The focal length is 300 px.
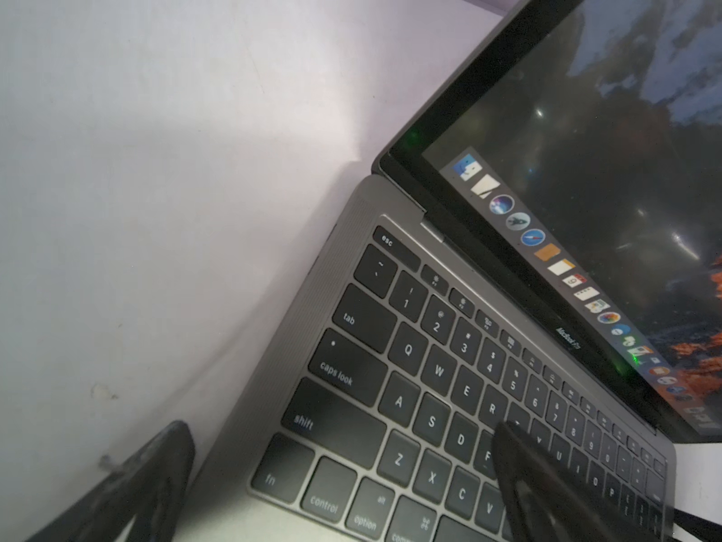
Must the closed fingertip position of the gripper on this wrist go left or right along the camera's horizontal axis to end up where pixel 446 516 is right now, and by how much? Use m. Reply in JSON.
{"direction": "right", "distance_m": 0.041}

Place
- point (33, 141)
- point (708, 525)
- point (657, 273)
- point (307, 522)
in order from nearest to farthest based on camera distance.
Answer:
point (33, 141)
point (307, 522)
point (657, 273)
point (708, 525)

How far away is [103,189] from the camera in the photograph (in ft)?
0.299

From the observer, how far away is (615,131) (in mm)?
104

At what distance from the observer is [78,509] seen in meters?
0.062

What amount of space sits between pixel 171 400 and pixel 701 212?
7.94 inches

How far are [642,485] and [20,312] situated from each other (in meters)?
0.344

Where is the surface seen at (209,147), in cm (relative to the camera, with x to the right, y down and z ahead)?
(-5.5, -4.2, 10.7)

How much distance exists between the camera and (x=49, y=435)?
0.081m

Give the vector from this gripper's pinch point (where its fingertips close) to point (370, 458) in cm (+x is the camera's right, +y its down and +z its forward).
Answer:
(0.8, 1.8, 2.2)

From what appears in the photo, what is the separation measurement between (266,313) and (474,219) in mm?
98

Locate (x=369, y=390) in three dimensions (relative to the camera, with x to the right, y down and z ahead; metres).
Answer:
(0.003, 0.044, 0.121)

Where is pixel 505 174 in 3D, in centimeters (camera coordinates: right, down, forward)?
(5.6, -3.5, 12.1)

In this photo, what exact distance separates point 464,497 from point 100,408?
14.5 cm

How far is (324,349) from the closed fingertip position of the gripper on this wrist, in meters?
0.030

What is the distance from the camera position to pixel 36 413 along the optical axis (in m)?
0.080

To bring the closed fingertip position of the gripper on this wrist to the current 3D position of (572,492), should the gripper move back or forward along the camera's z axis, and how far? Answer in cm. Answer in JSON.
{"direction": "back", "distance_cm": 2.7}

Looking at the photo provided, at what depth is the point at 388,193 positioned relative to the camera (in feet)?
0.448

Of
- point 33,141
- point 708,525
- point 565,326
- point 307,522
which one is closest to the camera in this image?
point 33,141

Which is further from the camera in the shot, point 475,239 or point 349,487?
point 475,239

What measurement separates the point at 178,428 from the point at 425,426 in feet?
0.310

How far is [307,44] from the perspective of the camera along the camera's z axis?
0.428 ft

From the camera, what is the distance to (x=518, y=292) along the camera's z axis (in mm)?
168

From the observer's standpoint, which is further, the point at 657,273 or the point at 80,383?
the point at 657,273

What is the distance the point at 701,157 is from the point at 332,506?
0.555 ft

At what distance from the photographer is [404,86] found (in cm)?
15.6

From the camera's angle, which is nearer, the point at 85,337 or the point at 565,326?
the point at 85,337
